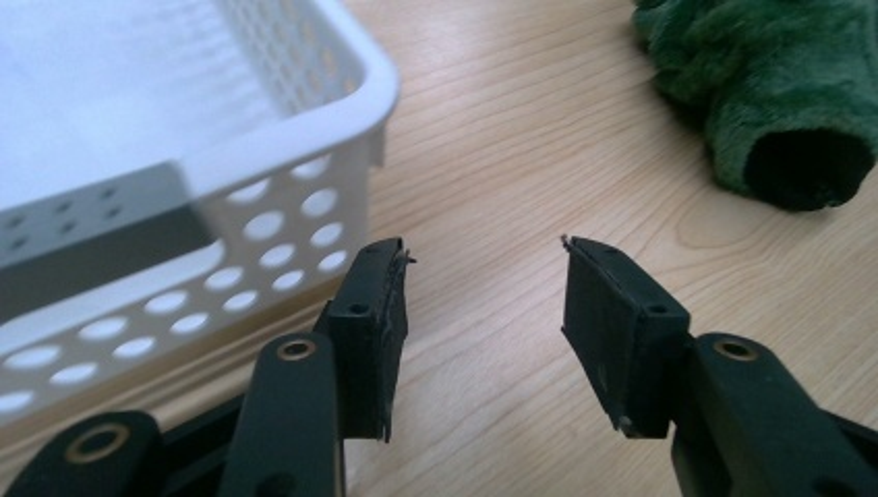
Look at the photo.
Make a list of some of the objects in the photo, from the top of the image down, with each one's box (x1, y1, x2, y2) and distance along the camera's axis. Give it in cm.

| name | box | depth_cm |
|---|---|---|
| green plush toy | [634, 0, 878, 211] | 15.2 |
| white plastic basket | [0, 0, 398, 427] | 18.8 |

